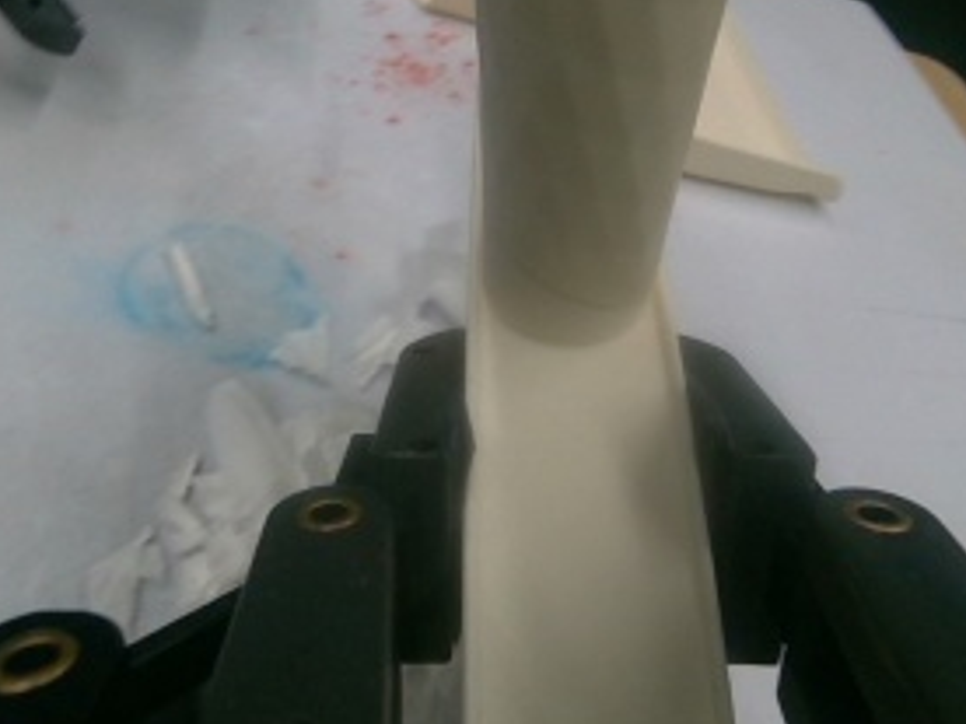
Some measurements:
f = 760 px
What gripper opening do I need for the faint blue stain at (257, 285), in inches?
Roughly 1.8 in.
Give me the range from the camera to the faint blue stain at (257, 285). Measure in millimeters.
Roughly 200 mm.
